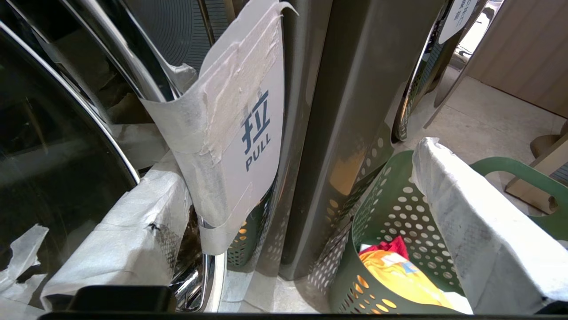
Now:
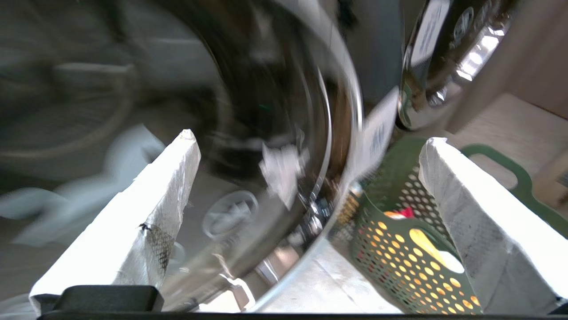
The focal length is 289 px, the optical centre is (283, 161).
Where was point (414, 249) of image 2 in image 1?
out of view
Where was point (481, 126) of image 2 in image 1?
[450, 115]
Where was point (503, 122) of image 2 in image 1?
[470, 109]
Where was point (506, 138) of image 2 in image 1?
[477, 128]
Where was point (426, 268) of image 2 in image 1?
out of view
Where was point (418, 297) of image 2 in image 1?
out of view
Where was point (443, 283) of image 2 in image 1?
out of view
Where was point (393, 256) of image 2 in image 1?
out of view
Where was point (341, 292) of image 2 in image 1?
out of view
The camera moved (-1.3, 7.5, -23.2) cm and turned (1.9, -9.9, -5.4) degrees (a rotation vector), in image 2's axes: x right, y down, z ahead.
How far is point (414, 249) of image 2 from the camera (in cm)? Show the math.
In image 1: out of view, so can't triangulate
Estimated depth ≈ 49.8 cm
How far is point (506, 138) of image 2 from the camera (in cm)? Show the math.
In image 1: (477, 128)
Lens distortion: small
Without the rotation = (477, 128) rotated by (-1.9, 9.9, 5.4) degrees = (561, 157)
Parallax in x = 561 − 506 = 55 px
Pixels from centre = 561 − 283 = 278 px
Depth = (focal length × move right − pixels from centre × move ahead) / parallax = (289 × (-1.3) − 278 × (-23.2)) / 55 = (-375.7 − (-6449.6)) / 55 = 6073.9 / 55 = 110.4 cm
